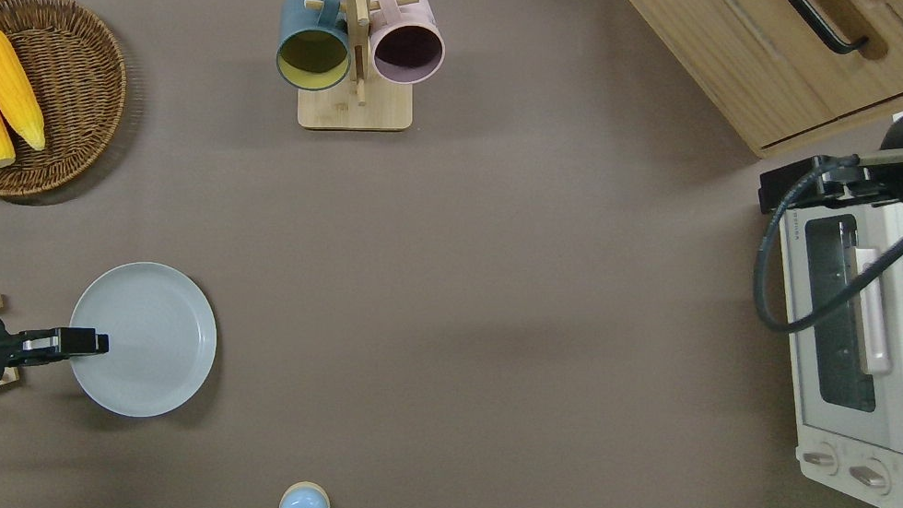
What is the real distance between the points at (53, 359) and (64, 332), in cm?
4.8
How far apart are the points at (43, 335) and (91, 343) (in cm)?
5.6
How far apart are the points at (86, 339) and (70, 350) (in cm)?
5.4
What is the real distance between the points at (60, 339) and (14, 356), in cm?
4.5
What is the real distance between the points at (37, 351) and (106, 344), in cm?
9.4
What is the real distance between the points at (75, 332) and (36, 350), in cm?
4.2
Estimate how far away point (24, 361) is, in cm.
66.7
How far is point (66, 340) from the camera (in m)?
0.671
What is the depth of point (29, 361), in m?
0.669
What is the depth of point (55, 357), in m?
0.695
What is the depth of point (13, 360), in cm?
67.9
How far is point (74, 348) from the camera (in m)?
0.682
